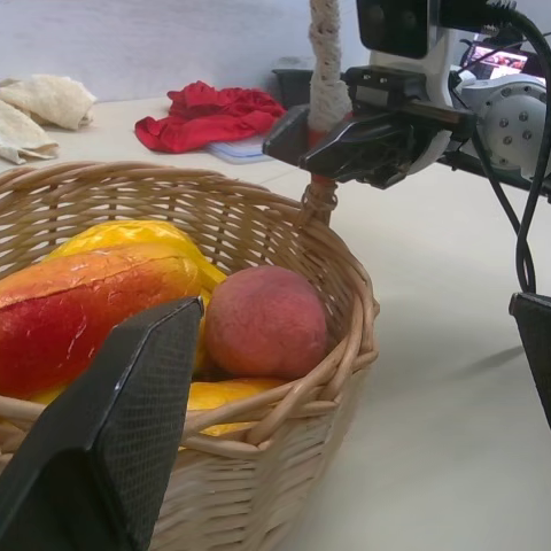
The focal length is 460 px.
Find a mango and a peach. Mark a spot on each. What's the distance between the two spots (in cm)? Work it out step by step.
Mango: pixel (29, 332), depth ~ 16.9 cm
Peach: pixel (266, 321), depth ~ 20.1 cm
Gap in the image plane ~ 8.6 cm
Depth gap = 20.1 - 16.9 = 3.2 cm
Distance = sqrt(gap in the image plane**2 + depth gap**2) = sqrt(8.6**2 + 3.2**2) = 9.2 cm
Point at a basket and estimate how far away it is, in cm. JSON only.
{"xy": [241, 484], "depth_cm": 13.8}
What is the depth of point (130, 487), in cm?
6.3
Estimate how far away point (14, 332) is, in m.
0.167
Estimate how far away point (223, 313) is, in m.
0.207
